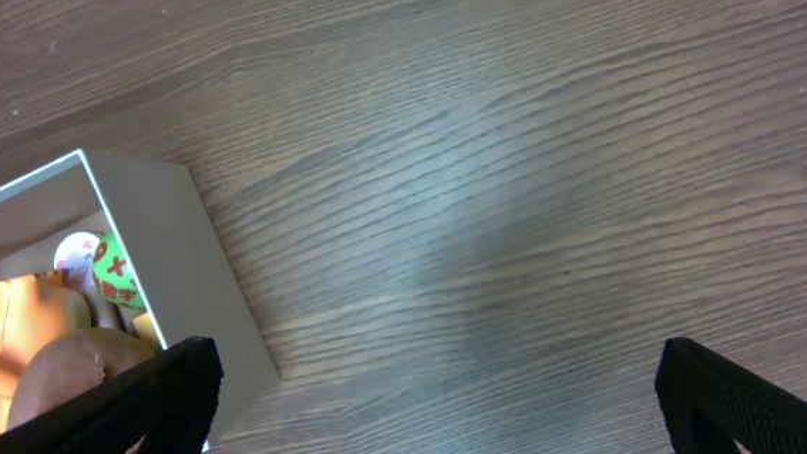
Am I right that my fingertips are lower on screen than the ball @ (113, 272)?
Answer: yes
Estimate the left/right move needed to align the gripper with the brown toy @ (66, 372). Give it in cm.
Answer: left 19.9 cm
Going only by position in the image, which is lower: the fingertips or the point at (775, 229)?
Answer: the fingertips
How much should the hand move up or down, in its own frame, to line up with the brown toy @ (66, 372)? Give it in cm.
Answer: down 11.9 cm
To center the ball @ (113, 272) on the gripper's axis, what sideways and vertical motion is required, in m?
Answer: left 0.207 m, down 0.097 m
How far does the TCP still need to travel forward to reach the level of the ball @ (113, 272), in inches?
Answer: 6.9 in
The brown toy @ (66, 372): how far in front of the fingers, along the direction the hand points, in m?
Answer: 0.113 m
